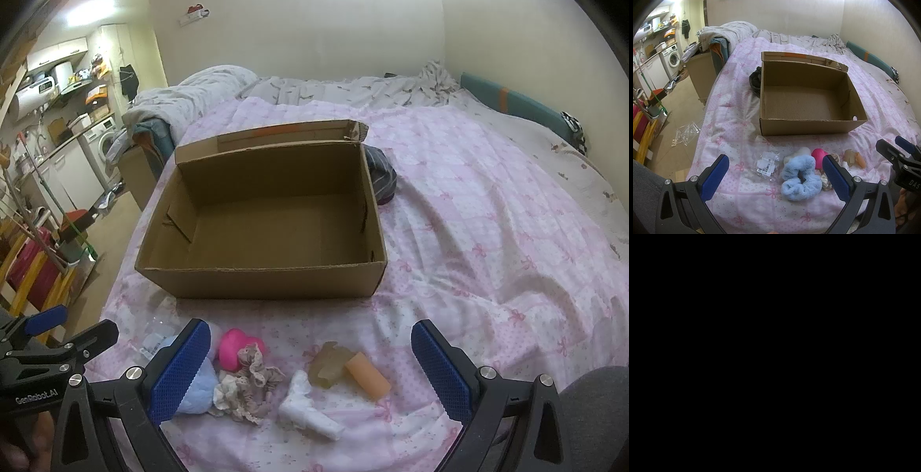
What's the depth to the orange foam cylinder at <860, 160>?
22.3 cm
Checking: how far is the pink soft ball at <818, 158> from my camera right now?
21.3 cm
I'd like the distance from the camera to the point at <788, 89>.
36.5 cm
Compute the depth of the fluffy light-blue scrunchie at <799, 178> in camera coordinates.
19.2 cm
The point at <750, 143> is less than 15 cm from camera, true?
no
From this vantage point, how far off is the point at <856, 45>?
92.1 cm
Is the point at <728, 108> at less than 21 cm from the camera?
no
